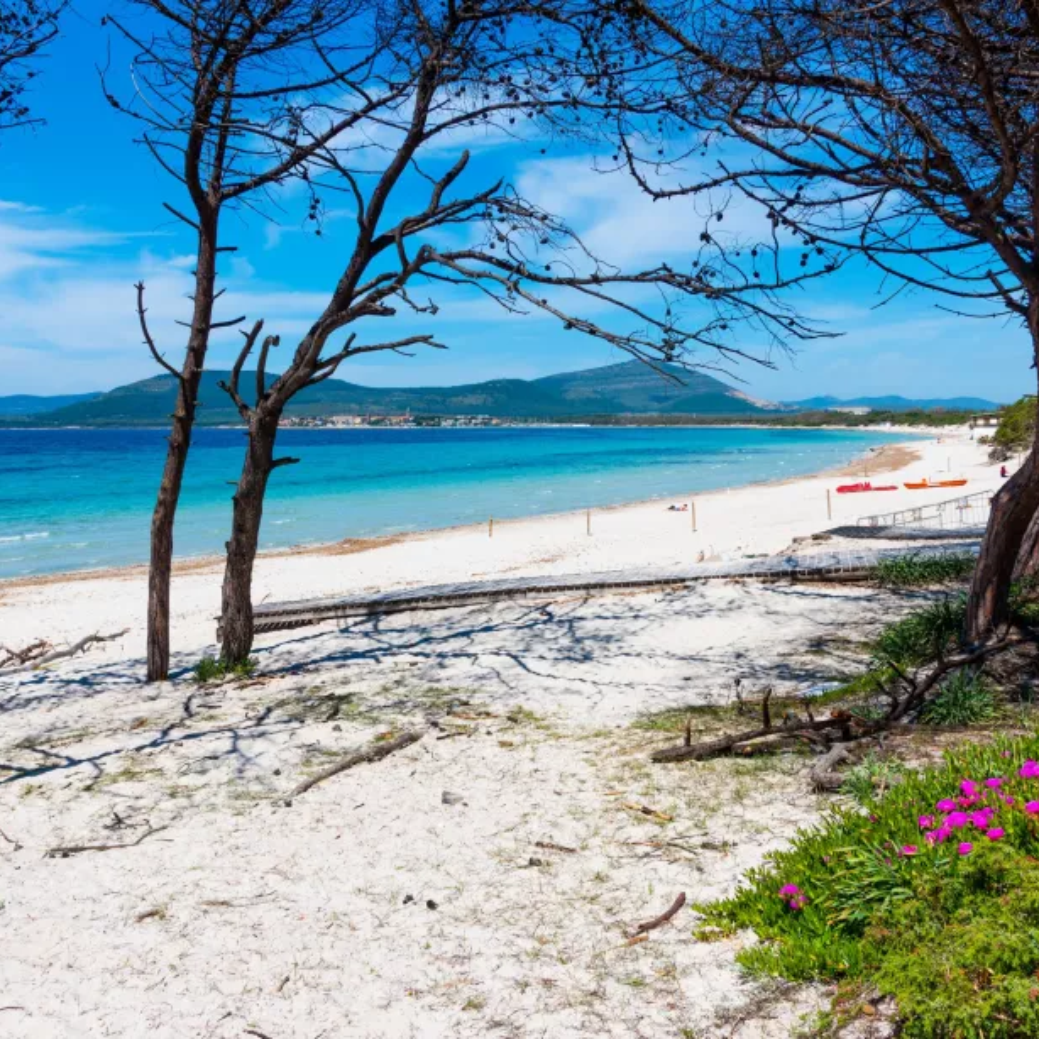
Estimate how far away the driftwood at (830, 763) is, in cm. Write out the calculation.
Endpoints: (835, 743), (826, 791)
Real size ≈ 24.2 cm
Size in pixels = √((835 − 826)² + (791 − 743)²) = 49 px
Focal length ≈ 910 px
Depth = focal length × real size ÷ size in pixels = 910 × 24.2 ÷ 49 = 449.4 cm
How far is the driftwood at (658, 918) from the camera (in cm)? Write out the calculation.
Endpoints: (629, 936), (686, 893)
Real size ≈ 26.1 cm
Size in pixels = √((686 − 629)² + (936 − 893)²) = 71 px
Depth = focal length × real size ÷ size in pixels = 910 × 26.1 ÷ 71 = 334.5 cm
